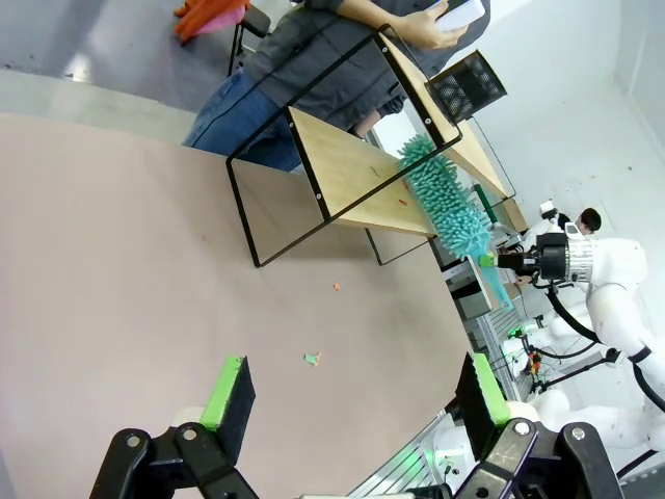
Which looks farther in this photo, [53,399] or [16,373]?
[53,399]

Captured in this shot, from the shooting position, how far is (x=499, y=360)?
1.919 metres

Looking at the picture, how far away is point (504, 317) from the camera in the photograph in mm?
2249

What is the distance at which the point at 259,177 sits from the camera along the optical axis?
690mm

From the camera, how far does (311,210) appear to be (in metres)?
0.773

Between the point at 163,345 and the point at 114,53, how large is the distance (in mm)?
1886

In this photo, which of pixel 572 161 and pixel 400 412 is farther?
pixel 572 161

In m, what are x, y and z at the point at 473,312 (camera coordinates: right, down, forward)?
(0.876, 0.356, 2.215)

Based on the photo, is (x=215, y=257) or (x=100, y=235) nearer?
(x=100, y=235)

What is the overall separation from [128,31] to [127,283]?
6.730 feet

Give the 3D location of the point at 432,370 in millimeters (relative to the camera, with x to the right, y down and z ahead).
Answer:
(248, 285, 878)

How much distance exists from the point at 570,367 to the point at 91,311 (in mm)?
2570

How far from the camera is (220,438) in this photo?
9.6 cm

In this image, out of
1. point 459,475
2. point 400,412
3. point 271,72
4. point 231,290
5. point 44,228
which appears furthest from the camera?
point 459,475

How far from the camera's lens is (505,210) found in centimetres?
246.8

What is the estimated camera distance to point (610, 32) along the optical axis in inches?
76.72

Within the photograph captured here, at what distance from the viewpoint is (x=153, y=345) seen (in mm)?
396

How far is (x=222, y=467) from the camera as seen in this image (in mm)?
79

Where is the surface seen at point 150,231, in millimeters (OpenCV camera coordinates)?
(-241, -31, 458)

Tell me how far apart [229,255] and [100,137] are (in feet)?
0.857

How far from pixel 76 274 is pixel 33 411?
0.527ft

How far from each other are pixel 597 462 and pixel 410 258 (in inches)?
39.53

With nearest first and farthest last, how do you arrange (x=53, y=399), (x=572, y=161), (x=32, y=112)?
(x=53, y=399), (x=32, y=112), (x=572, y=161)
